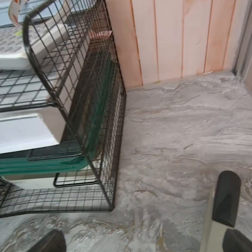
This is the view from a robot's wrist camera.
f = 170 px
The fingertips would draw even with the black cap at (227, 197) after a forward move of 99 millimeters.
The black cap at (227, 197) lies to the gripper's right.
